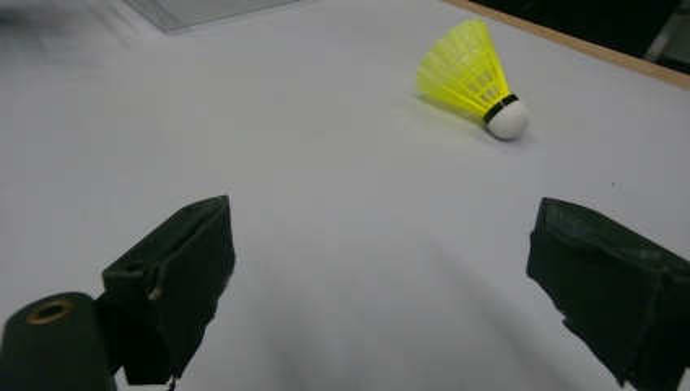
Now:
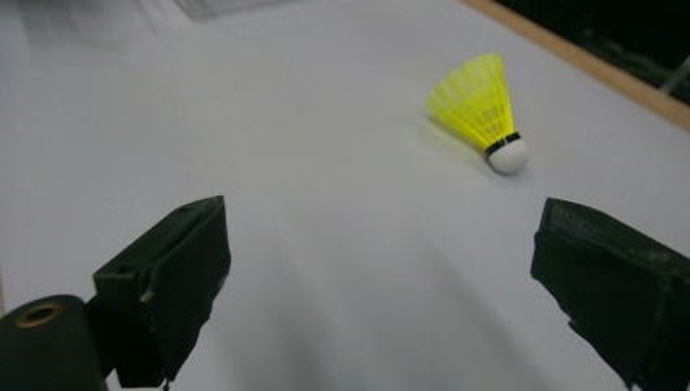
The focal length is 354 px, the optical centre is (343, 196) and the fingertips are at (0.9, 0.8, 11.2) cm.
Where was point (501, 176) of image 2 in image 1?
[503, 142]
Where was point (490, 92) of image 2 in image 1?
[480, 56]
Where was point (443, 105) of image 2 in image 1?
[433, 77]
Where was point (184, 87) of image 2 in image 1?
[162, 92]
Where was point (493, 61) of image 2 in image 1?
[479, 26]
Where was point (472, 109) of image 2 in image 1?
[464, 76]
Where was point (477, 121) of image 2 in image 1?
[471, 88]
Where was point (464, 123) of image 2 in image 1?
[457, 92]
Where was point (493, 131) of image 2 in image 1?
[489, 95]
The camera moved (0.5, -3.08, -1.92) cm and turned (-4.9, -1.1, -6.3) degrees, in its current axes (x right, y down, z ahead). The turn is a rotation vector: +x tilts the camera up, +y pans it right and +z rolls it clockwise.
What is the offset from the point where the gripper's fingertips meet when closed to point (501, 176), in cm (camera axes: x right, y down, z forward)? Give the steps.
Same point in image 1: (503, 142)
Lens distortion: small
Without the rotation = (503, 142) rotated by (4.9, 1.1, 6.3) degrees = (520, 129)
Disparity in y = 129 - 176 = -47 px
Pixels from centre = 129 - 196 = -67 px
Depth = (focal length * move down - pixels from centre * move ahead) / disparity = (354 * (-3.08) - (-67) * (-1.92)) / (-47) = (-1090.32 - 128.64) / (-47) = -1218.96 / (-47) = 25.9 cm
Right of the camera = (x - centre x) * depth / focal length = (501 - 343) * 25.9 / 354 = 11.6 cm
Down from the camera = (y - centre y) * depth / focal length = (176 - 196) * 25.9 / 354 = -1.5 cm
Offset = (right, down, depth) - fingertips = (11.6, -1.5, 25.9) - (0.9, 0.8, 11.2) = (10.7, -2.3, 14.7) cm
Would the fingertips close on that exact spot? no
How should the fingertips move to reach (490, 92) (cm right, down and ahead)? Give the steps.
Same point in image 1: (480, 56)
Lens distortion: small
Without the rotation = (480, 56) rotated by (4.9, 1.1, 6.3) degrees = (510, 36)
Disparity in y = 36 - 92 = -56 px
Pixels from centre = 36 - 196 = -160 px
Depth = (focal length * move down - pixels from centre * move ahead) / disparity = (354 * (-3.08) - (-160) * (-1.92)) / (-56) = (-1090.32 - 307.2) / (-56) = -1397.52 / (-56) = 25.0 cm
Right of the camera = (x - centre x) * depth / focal length = (490 - 343) * 25.0 / 354 = 10.4 cm
Down from the camera = (y - centre y) * depth / focal length = (92 - 196) * 25.0 / 354 = -7.3 cm
Offset = (right, down, depth) - fingertips = (10.4, -7.3, 25.0) - (0.9, 0.8, 11.2) = (9.5, -8.1, 13.8) cm
Would the fingertips close on that exact spot? no
